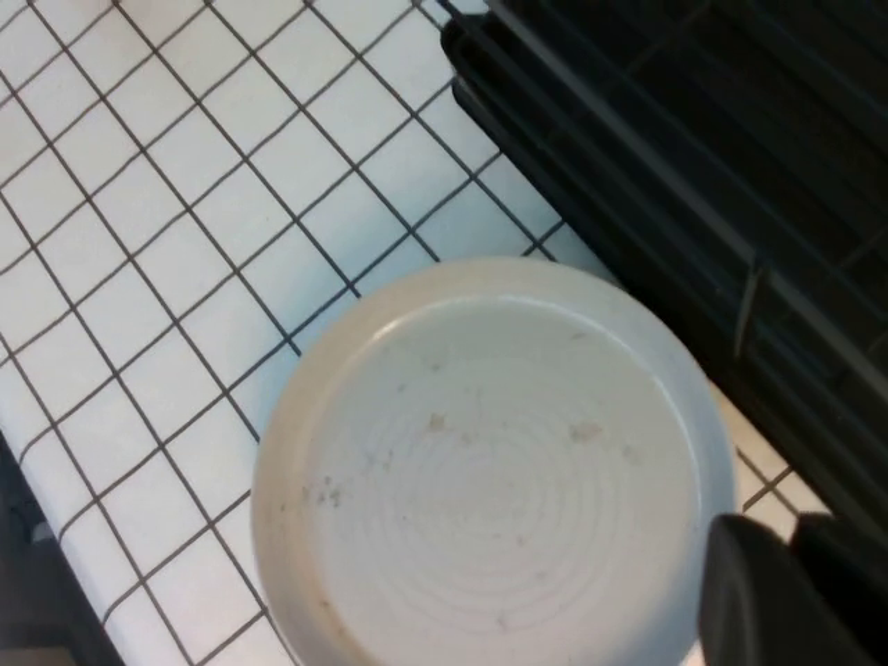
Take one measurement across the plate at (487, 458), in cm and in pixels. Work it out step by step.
Physical span ≈ 19.8 cm
Opposite edges: (257, 462), (731, 462)
Span in the image = 731 - 257 = 474 px
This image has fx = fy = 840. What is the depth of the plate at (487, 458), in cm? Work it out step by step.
Distance = focal length × physical span / span in the image = 840 × 19.8 / 474 = 35.1 cm
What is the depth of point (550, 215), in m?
0.408
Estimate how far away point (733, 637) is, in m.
0.097
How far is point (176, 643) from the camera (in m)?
0.395
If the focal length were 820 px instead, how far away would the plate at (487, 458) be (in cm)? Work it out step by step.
Distance = focal length × physical span / span in the image = 820 × 19.8 / 474 = 34.3 cm
